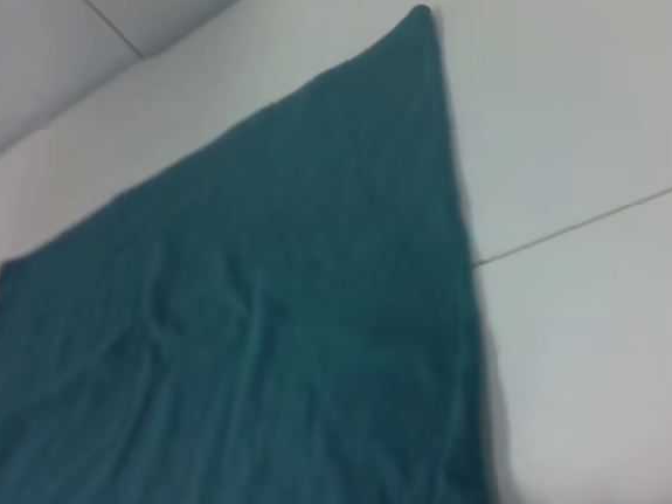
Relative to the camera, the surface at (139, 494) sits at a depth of 43 cm.
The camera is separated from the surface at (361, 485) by 34 cm.
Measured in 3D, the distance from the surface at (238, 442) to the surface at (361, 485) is 10 cm.
